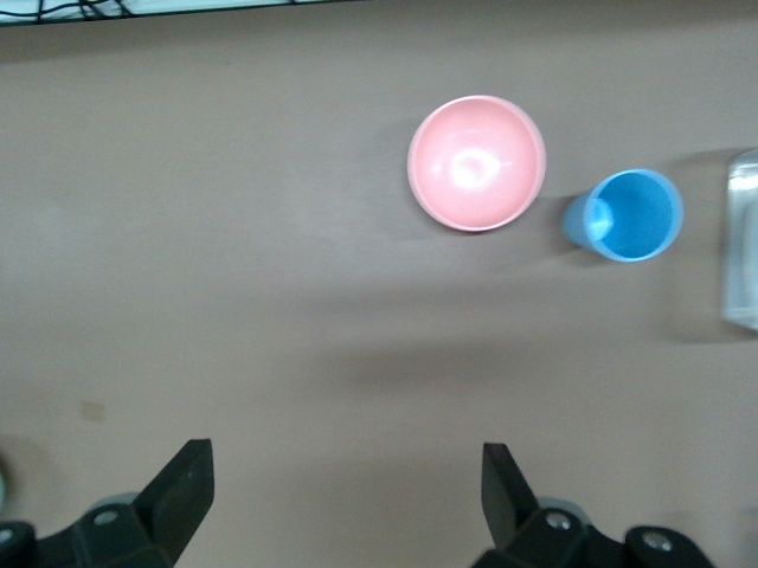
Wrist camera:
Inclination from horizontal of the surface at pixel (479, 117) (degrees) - 49°
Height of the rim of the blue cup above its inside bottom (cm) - 10.4 cm
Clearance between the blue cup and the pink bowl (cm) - 3.2 cm
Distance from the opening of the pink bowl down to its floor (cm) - 4.0 cm
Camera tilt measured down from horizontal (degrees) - 84°
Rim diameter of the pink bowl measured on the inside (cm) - 12.3 cm
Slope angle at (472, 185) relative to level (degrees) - 4°
